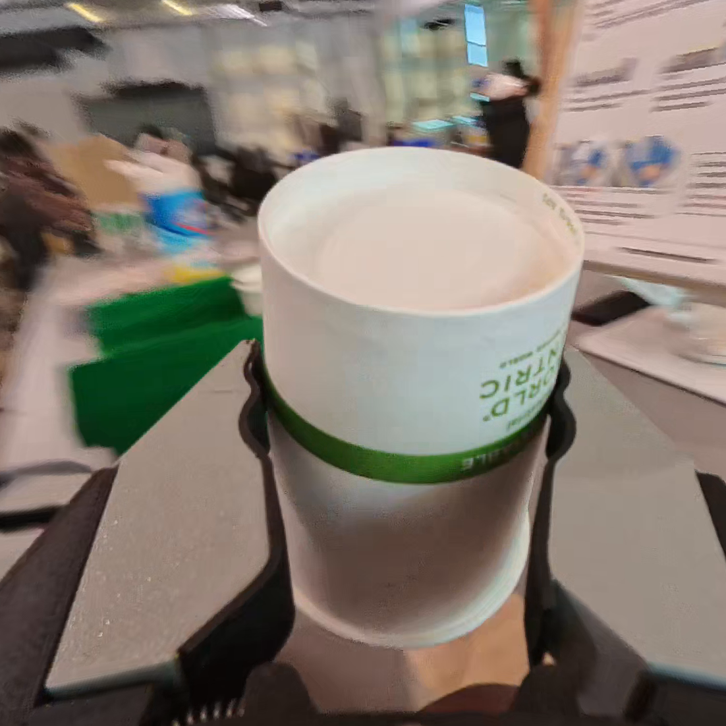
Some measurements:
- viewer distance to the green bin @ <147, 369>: 44cm
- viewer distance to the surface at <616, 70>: 42cm
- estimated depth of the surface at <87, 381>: 43cm
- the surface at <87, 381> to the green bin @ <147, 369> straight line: 4cm
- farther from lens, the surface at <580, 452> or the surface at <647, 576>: the surface at <580, 452>
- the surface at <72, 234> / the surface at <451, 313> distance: 254cm
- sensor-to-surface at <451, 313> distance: 8cm
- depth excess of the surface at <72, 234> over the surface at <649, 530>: 221cm
